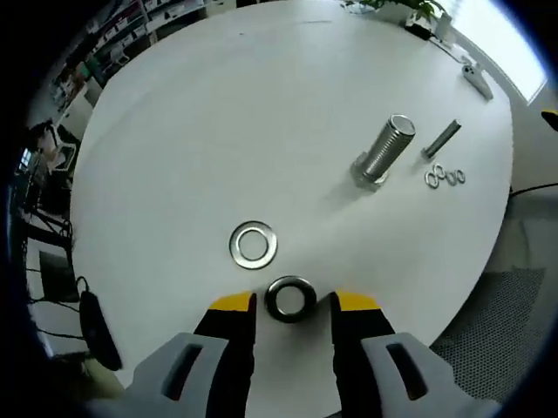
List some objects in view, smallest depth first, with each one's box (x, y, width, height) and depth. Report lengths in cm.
- dark metal ring: [264, 276, 52, 47]; 12.6 cm
- large silver bolt: [351, 114, 65, 74]; 13.0 cm
- flat silver washer: [229, 221, 49, 49]; 13.8 cm
- small metal washer: [425, 172, 14, 17]; 14.8 cm
- small metal washer: [432, 163, 14, 17]; 15.1 cm

